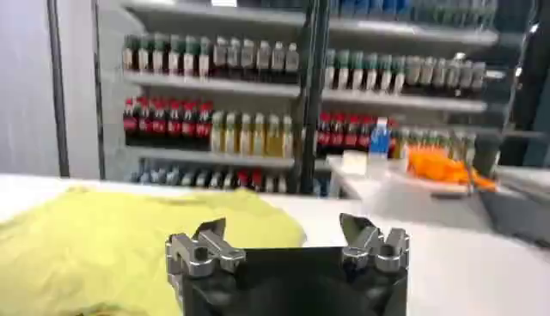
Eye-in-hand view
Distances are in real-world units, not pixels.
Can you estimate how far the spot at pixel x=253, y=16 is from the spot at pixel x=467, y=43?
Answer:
about 1.1m
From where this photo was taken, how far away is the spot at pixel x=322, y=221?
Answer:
about 0.5m
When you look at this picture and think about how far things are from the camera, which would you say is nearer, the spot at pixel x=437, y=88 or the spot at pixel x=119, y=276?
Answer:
the spot at pixel x=119, y=276
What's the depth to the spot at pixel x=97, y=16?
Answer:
about 1.2m
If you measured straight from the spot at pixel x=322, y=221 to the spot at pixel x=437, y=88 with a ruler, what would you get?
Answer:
about 1.4m
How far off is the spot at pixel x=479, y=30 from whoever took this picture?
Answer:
about 1.4m
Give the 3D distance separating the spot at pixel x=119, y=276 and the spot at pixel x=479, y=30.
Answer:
about 1.8m
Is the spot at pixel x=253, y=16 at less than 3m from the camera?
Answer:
yes
